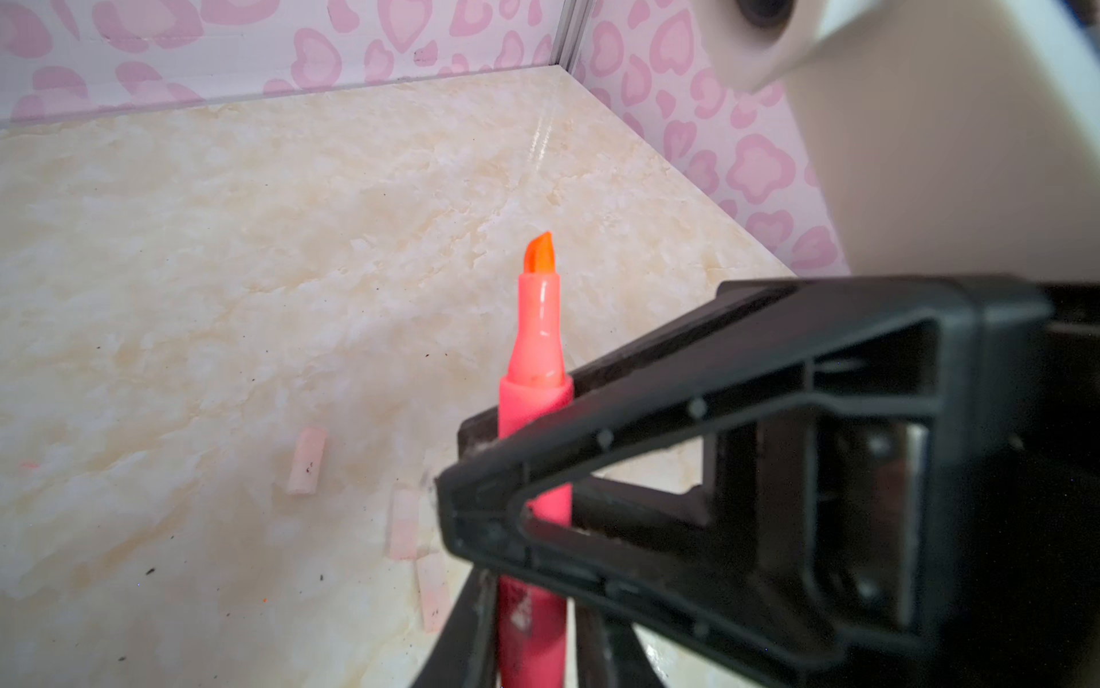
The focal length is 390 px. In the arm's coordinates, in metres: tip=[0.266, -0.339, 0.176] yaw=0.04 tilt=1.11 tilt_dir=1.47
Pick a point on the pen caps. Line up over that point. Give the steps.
Pen caps: pixel (307, 462)
Going straight down, the gripper lands at: (532, 566)
Gap right in the picture ≈ -0.099 m
Gap up in the picture ≈ 0.074 m
Picture right, in the arm's axes = (cos(yaw), sin(yaw)) = (cos(0.04), sin(0.04)) = (0.999, 0.040)
Picture up, in the arm's axes = (-sin(yaw), cos(yaw)) = (-0.040, 0.999)
Move = gap right × picture right + gap up × picture up = -0.099 × (0.999, 0.040) + 0.074 × (-0.040, 0.999) = (-0.102, 0.070) m
Goal = tip + move = (0.266, -0.339) + (-0.102, 0.070) = (0.164, -0.269) m
Length of the move = √((-0.102)² + 0.070²) = 0.124 m
Lined up to begin with (within 0.02 m)? 0.124 ≥ 0.02, so no
